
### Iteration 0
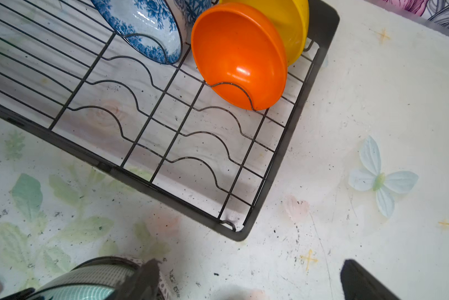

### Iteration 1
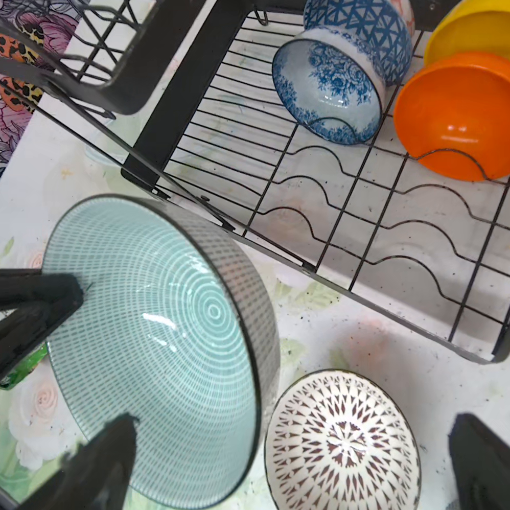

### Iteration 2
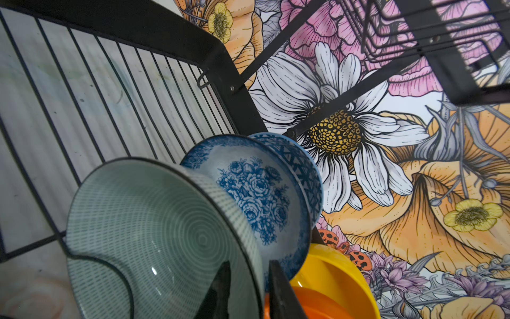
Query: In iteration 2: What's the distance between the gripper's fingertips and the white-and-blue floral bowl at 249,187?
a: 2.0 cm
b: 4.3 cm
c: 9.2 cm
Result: c
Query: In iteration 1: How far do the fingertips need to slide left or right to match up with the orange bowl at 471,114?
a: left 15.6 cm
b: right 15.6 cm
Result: b
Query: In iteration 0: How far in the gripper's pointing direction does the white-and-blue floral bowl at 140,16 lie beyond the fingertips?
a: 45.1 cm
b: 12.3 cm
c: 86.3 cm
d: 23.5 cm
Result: d
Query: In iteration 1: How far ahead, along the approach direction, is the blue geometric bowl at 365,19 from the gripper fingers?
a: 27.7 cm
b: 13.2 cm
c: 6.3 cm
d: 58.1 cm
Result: a
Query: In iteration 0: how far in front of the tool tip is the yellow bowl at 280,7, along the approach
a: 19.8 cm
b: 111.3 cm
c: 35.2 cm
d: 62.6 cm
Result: a
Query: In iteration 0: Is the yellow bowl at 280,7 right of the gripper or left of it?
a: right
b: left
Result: a
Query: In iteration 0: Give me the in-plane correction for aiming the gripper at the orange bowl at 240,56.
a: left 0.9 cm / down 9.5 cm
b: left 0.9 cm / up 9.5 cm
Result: b
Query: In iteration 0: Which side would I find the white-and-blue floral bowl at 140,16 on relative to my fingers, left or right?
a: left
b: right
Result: a
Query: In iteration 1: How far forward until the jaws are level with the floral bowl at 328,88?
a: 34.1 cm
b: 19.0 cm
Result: a
